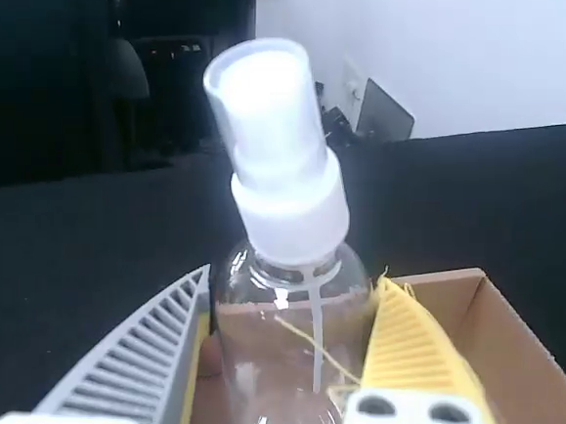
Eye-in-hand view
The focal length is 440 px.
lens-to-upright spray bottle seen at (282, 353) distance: 10.7 centimetres
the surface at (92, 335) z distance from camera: 24.9 centimetres
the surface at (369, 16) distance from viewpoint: 126.8 centimetres
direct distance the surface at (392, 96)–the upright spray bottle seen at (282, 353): 120.2 centimetres
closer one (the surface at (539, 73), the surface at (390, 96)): the surface at (539, 73)
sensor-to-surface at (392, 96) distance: 121.8 centimetres
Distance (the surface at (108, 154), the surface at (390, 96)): 85.7 centimetres
